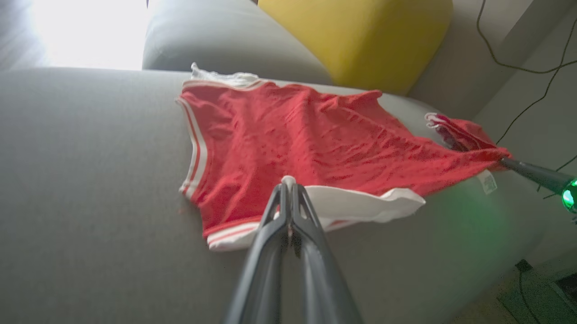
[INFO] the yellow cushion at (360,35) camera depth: 27 in
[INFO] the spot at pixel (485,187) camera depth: 17 in
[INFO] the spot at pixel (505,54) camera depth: 25 in
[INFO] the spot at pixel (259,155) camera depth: 11 in
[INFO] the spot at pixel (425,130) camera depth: 20 in
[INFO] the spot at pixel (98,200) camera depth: 8 in
